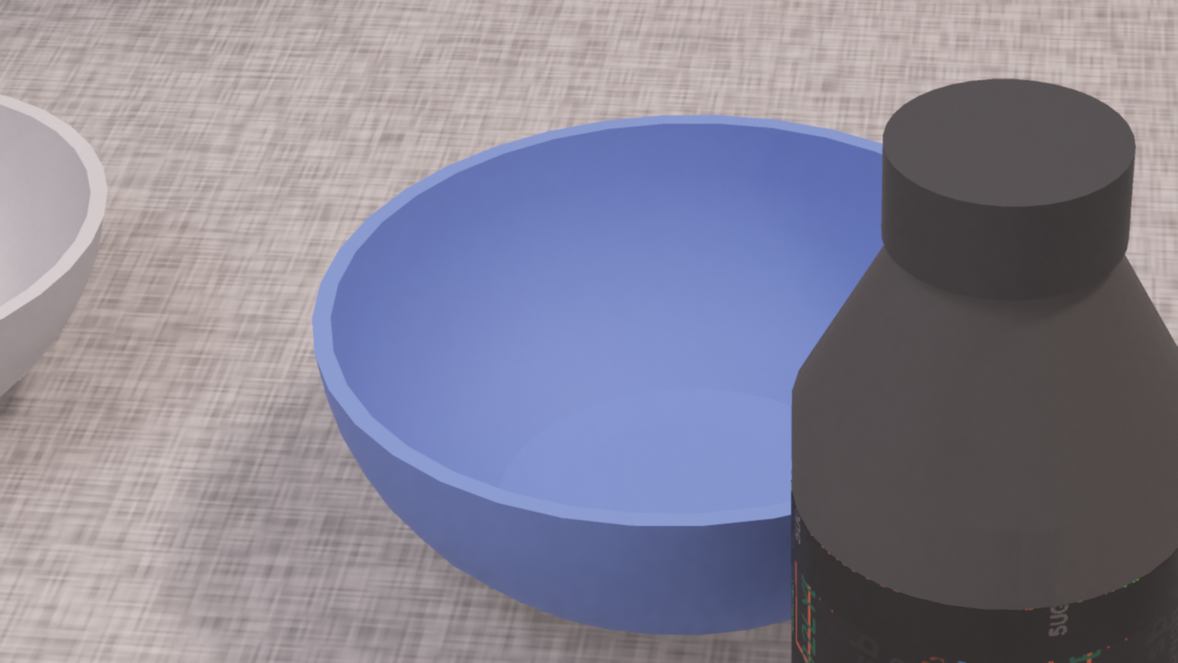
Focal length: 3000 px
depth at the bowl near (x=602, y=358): 52.9 centimetres
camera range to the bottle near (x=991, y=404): 35.7 centimetres
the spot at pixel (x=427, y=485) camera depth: 44.6 centimetres
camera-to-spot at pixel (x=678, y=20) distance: 65.1 centimetres
